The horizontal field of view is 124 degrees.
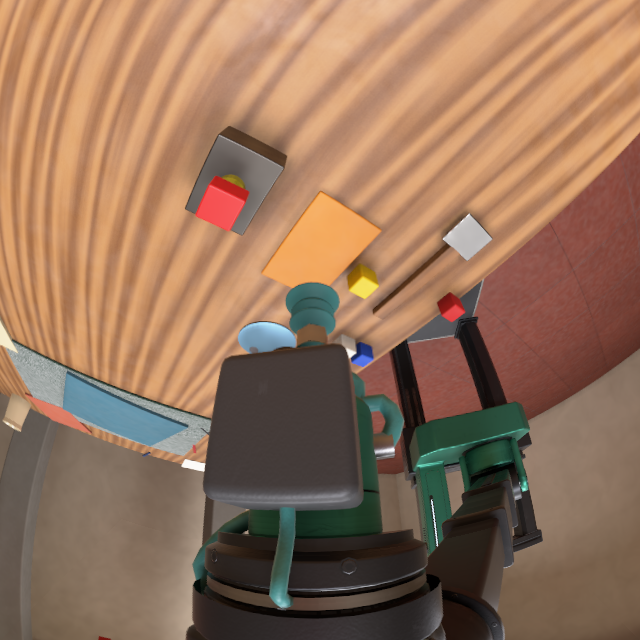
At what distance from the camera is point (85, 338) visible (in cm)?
48.6

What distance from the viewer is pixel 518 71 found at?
176 mm

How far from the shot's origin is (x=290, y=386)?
61 millimetres

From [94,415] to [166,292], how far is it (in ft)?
2.534

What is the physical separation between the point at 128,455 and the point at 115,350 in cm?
337.7

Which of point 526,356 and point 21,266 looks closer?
point 21,266

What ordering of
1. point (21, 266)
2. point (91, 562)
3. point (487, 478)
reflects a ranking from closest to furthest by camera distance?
1. point (21, 266)
2. point (487, 478)
3. point (91, 562)

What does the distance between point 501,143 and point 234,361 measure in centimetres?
35.3

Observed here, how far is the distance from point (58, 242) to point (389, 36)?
0.500 meters

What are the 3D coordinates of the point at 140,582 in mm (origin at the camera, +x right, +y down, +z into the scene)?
(-2022, 2956, 1916)

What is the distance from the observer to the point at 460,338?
4.182 feet

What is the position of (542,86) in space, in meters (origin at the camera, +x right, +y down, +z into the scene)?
(0.243, -0.255, 0.181)

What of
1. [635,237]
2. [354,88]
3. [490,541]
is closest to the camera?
[490,541]

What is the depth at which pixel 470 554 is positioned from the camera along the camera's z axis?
6.04 inches

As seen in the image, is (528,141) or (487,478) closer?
(528,141)

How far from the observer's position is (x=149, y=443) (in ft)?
3.172

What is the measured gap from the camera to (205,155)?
10.23 inches

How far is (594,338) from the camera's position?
6.229 ft

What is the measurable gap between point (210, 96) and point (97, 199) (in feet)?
0.649

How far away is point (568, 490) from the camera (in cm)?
241.2

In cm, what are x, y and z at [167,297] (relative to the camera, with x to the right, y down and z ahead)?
(-23.5, -3.5, 41.2)

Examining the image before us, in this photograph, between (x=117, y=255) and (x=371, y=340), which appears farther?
(x=371, y=340)

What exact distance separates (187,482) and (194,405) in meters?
3.274
